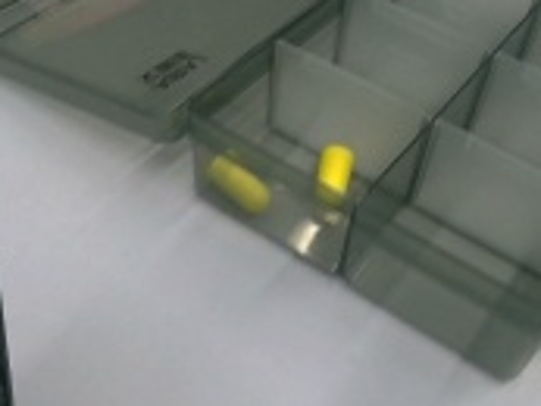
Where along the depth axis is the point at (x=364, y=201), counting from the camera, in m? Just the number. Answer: 0.201
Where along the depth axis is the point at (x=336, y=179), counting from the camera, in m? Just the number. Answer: 0.244
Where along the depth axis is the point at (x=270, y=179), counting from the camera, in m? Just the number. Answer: 0.209
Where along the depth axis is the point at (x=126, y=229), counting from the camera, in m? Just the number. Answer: 0.240
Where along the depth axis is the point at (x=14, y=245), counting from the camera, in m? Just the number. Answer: 0.233
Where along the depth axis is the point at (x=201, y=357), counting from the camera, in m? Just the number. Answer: 0.209
